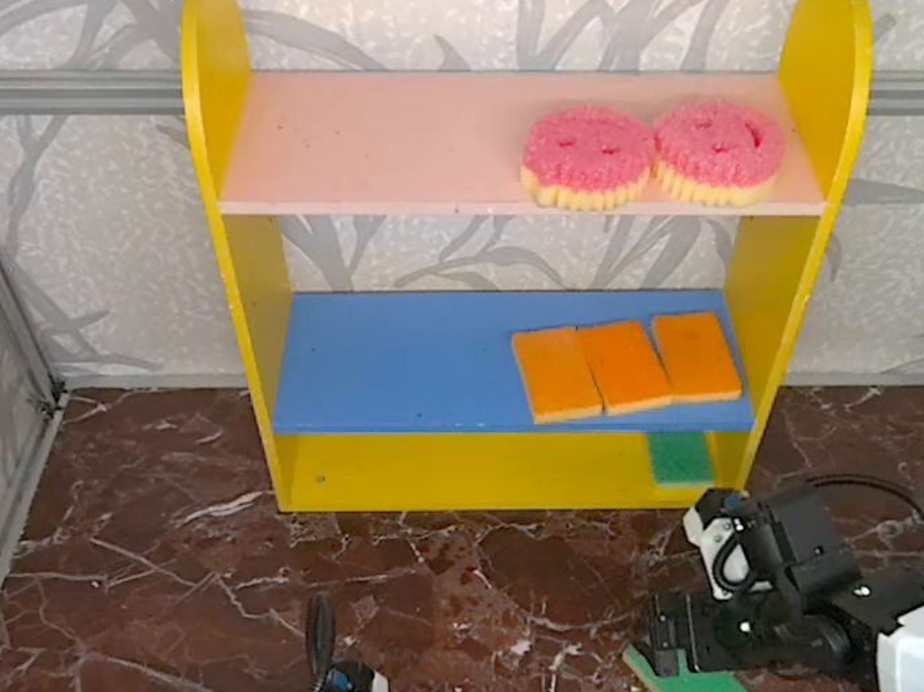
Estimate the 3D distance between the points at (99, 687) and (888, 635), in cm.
73.3
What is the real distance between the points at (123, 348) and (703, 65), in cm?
75.5
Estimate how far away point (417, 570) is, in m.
1.063
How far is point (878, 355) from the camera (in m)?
1.270
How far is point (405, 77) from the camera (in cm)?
96.5
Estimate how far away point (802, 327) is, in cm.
91.5
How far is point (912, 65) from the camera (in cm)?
97.2
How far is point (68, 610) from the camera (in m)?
1.037
